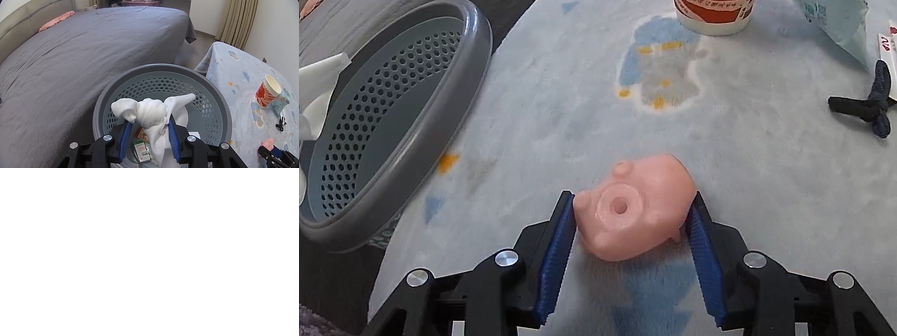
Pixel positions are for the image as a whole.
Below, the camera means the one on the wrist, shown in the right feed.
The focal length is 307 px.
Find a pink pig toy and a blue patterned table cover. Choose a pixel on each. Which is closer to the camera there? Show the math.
Pink pig toy: pixel (636, 215), depth: about 10.1 cm
Blue patterned table cover: pixel (539, 111), depth: about 16.7 cm
Depths: 10.1 < 16.7
Closer to the camera: pink pig toy
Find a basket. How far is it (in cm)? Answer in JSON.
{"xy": [450, 101], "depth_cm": 16.2}
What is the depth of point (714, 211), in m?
0.124
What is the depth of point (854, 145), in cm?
12.9
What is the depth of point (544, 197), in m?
0.137
